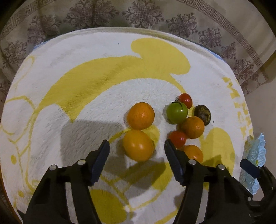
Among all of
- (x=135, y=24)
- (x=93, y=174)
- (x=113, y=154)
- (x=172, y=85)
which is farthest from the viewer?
(x=135, y=24)

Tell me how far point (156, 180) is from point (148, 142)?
0.068 m

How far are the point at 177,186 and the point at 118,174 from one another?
100 millimetres

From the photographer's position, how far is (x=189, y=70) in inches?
8.73

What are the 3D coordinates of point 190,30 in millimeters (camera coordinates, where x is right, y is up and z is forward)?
(206, 320, 275)

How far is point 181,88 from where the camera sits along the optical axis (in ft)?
0.636

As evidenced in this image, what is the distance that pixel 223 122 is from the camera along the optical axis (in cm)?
19.3

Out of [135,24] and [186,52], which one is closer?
[186,52]

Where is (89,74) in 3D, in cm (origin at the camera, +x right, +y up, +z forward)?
(-8.1, 6.8, 15.9)

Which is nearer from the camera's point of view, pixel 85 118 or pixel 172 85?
pixel 85 118

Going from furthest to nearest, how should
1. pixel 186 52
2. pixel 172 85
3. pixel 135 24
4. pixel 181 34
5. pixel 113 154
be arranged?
1. pixel 181 34
2. pixel 135 24
3. pixel 186 52
4. pixel 172 85
5. pixel 113 154

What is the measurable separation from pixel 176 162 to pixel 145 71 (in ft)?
0.533

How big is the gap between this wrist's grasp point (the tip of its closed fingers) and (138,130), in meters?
0.014

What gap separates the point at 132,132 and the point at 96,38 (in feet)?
0.791

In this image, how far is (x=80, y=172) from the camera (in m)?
0.061

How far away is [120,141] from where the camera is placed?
0.470 ft

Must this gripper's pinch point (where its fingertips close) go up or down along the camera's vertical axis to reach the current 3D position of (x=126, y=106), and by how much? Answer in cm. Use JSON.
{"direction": "up", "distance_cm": 4.6}

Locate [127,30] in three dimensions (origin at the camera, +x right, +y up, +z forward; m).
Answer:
(-0.027, 0.229, 0.227)

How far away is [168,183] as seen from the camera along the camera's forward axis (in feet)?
0.441

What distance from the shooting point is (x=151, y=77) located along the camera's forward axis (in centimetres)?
18.6

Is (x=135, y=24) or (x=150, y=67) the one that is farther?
(x=135, y=24)

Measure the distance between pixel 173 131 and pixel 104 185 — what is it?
0.419 ft

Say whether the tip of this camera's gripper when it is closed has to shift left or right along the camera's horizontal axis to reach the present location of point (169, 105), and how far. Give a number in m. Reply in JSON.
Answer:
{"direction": "right", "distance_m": 0.051}

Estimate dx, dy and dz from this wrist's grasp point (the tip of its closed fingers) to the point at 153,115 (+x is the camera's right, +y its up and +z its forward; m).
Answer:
(0.022, 0.032, 0.006)

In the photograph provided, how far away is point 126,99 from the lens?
164 mm

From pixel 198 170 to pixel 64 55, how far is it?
0.925ft

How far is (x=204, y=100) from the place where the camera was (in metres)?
0.200
